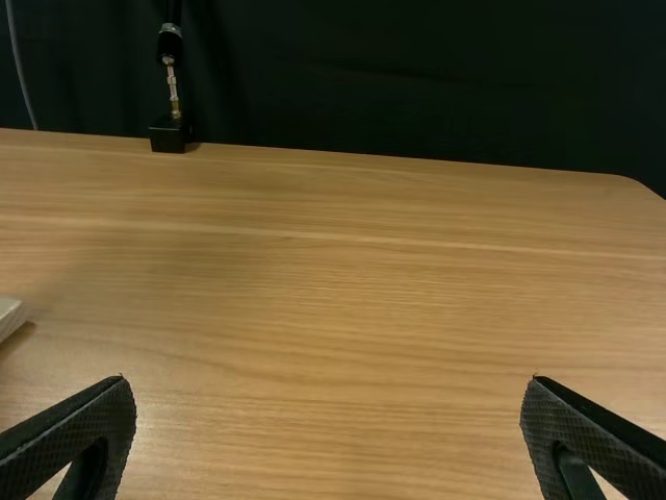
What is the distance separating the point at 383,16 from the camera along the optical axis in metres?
0.59

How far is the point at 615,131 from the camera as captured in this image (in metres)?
0.65

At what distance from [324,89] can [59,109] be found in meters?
0.45

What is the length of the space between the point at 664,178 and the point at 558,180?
264 mm

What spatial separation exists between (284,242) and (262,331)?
0.12 meters

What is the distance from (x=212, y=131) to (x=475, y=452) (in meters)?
0.64

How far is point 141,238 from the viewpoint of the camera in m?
0.39

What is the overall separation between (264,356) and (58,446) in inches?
8.66

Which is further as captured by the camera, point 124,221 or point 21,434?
point 124,221

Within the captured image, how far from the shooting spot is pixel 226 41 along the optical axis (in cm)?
62.6

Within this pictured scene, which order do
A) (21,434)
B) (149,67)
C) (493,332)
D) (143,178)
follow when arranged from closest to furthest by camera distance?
(21,434) → (493,332) → (143,178) → (149,67)

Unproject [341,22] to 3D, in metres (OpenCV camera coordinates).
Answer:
(0.023, -0.344, 0.601)

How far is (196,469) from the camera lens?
219 mm

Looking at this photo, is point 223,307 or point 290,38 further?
point 290,38

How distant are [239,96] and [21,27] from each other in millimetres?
339

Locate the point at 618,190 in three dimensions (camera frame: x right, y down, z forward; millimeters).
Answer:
(419, -89, 572)

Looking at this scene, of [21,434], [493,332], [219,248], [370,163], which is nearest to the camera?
[21,434]

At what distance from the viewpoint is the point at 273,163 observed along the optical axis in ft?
1.84

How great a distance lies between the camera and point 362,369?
0.930 ft

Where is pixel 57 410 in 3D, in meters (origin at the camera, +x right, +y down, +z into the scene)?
(-0.049, 0.029, 0.073)

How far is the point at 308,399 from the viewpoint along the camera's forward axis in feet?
0.85

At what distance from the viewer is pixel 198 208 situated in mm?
447

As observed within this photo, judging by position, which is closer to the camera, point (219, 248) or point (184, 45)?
point (219, 248)
